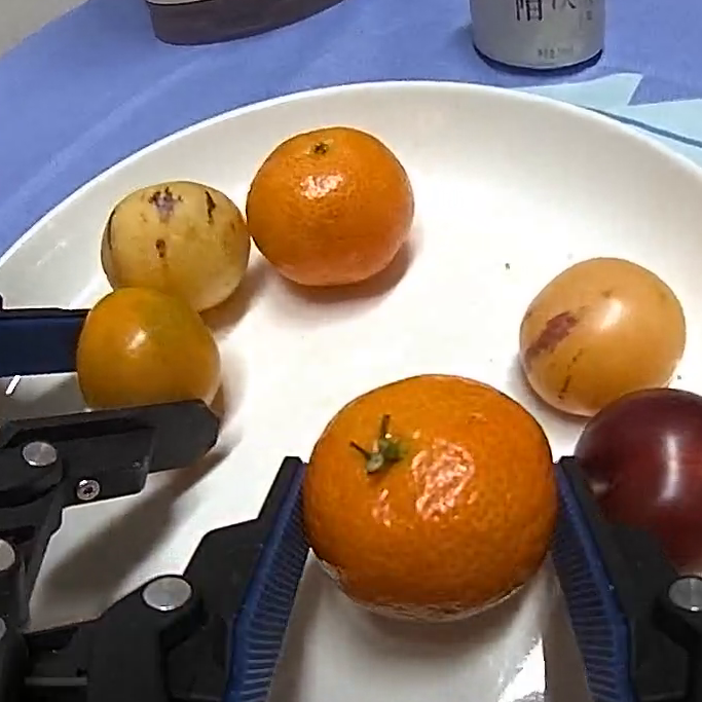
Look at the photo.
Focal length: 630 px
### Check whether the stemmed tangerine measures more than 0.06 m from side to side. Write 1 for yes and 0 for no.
0

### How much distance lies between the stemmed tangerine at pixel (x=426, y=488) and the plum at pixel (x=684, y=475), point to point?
approx. 0.047 m

